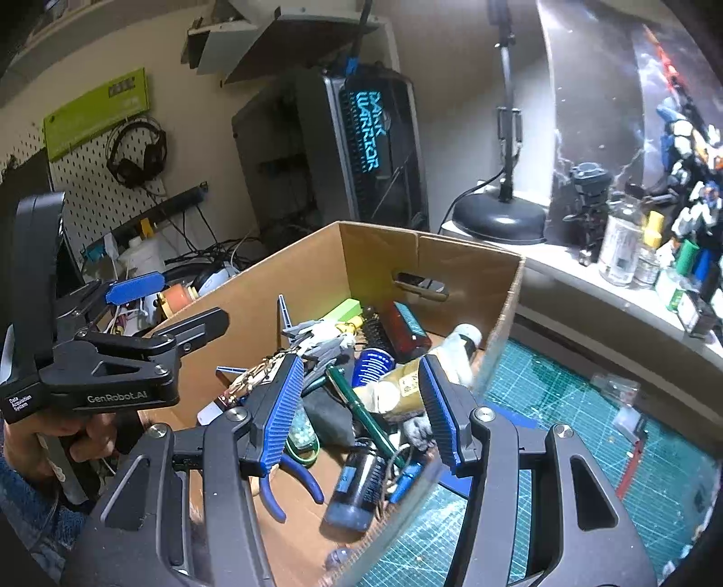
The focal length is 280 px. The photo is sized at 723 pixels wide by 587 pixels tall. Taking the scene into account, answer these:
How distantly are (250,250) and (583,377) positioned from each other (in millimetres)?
898

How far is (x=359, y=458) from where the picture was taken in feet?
0.706

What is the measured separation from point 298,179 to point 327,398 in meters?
0.374

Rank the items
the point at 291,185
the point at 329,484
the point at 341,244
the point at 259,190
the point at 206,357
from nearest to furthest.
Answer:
the point at 329,484 → the point at 206,357 → the point at 341,244 → the point at 291,185 → the point at 259,190

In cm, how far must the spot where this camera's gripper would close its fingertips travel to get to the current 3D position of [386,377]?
15.5

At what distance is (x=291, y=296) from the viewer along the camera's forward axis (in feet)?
1.199

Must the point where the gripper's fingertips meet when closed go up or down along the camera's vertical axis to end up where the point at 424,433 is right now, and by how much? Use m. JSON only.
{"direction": "down", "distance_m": 0.080}

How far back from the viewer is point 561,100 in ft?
0.656

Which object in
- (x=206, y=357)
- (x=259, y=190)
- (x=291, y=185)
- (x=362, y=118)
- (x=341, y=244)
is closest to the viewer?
(x=206, y=357)

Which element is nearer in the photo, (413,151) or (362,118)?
(362,118)

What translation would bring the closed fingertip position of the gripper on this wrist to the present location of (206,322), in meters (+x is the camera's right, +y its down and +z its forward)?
(-0.090, -0.018, 0.015)

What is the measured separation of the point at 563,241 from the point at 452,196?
287 mm

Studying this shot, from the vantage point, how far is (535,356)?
330 mm

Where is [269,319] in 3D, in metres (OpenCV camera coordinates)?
(-0.115, 0.037, 0.344)

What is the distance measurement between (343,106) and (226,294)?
0.953 ft

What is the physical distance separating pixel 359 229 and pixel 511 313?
233 mm

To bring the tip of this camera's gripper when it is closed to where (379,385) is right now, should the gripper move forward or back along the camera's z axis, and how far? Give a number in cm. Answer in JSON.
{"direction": "forward", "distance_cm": 13.7}

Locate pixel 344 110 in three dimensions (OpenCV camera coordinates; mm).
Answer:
(-20, -250, 330)

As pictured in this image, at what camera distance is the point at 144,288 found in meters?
0.186

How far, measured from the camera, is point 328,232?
39.4cm

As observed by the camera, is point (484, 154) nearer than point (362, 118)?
No

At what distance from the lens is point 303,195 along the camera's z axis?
1.573 ft

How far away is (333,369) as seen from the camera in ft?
0.926

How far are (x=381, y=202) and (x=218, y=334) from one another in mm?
337

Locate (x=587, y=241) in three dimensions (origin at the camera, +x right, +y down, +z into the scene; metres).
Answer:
(0.271, -0.059, 0.245)

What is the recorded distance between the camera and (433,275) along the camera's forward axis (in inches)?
13.67

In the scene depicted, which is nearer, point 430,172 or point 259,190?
point 430,172
